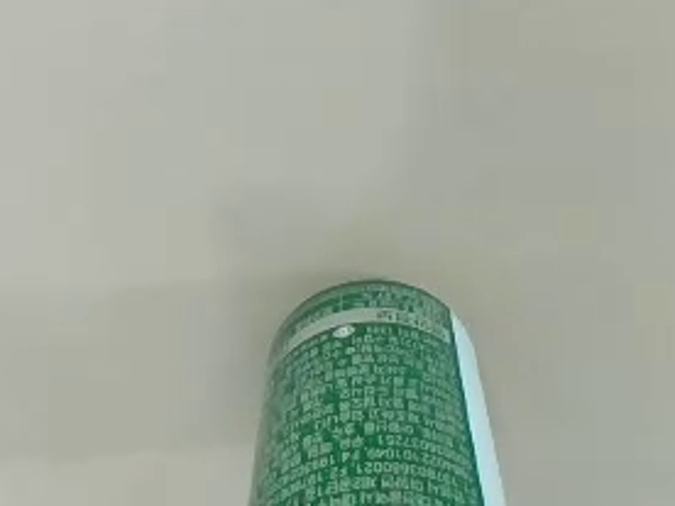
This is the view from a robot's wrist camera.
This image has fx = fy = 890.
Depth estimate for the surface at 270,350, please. It's about 223 mm away.
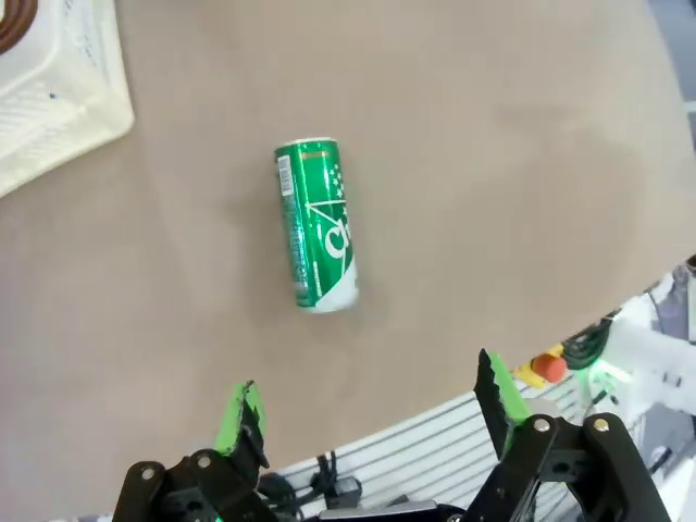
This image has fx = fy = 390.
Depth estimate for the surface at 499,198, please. It's about 387 mm away.
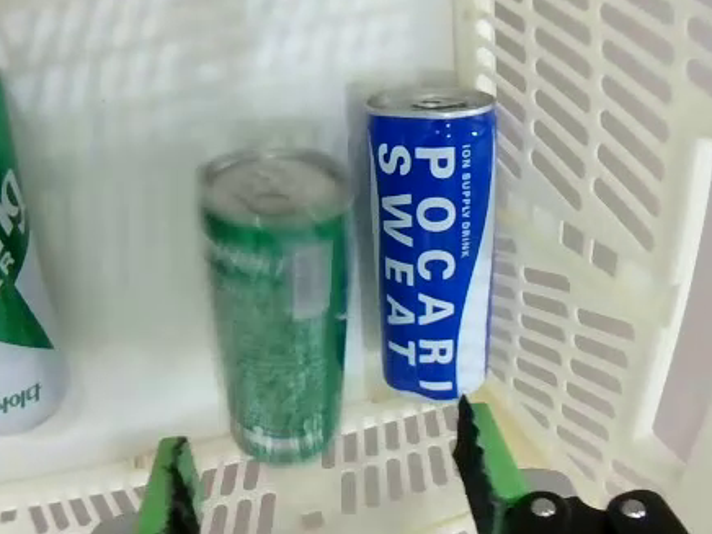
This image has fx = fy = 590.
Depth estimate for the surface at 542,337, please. It's about 241 mm away.
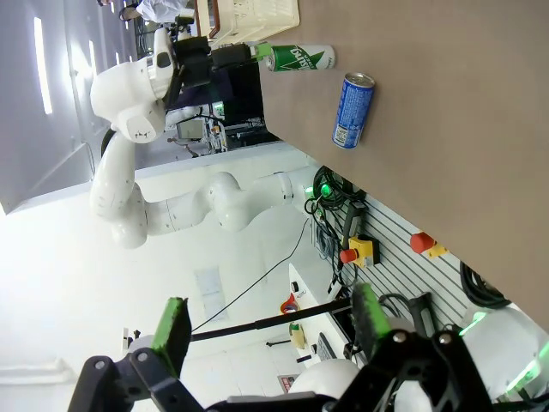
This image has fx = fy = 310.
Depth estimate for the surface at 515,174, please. It's about 264 mm away.
